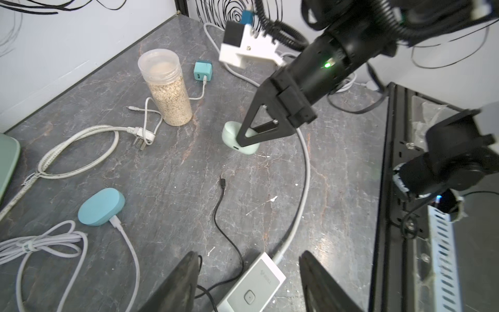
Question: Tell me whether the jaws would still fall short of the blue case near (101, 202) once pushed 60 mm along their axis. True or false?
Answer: true

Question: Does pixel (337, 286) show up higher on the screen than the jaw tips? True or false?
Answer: false

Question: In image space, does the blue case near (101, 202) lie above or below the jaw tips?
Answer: above

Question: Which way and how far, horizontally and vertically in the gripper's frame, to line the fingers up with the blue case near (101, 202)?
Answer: 22.9 cm to the left, 9.5 cm down

